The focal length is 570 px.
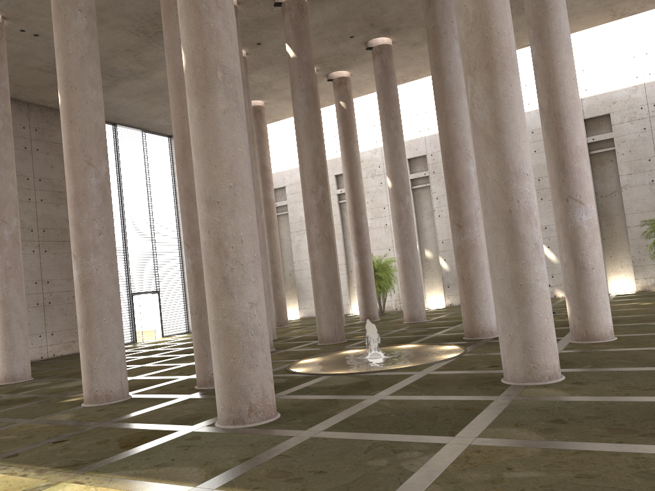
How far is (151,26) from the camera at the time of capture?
18.1 m

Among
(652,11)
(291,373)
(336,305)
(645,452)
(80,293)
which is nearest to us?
(645,452)

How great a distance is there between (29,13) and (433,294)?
777 inches

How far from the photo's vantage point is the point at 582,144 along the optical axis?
1139cm

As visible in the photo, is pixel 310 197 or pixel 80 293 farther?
pixel 310 197

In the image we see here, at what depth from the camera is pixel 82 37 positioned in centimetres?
1085

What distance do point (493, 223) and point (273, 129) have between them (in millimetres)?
25303

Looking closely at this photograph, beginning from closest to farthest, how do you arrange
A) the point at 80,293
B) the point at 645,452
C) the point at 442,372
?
the point at 645,452 → the point at 442,372 → the point at 80,293

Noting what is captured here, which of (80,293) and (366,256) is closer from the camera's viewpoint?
(80,293)

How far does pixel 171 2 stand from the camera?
11.3 metres

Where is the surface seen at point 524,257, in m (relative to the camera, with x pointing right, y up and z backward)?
(2.80, -0.18, -8.05)

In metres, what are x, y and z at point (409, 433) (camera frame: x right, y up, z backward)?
(0.90, -2.06, -6.22)

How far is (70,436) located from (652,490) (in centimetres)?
718

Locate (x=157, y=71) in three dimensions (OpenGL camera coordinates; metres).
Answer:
(-6.52, 6.65, -21.71)

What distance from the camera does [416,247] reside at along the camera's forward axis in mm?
20625

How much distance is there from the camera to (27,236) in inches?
888

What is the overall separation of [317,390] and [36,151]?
63.6 feet

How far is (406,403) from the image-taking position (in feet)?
25.2

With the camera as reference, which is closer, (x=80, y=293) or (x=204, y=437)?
(x=204, y=437)

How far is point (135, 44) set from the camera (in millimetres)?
19219

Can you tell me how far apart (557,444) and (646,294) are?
18.7 metres

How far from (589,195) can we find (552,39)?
3.25 meters

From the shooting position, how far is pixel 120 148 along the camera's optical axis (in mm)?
27132
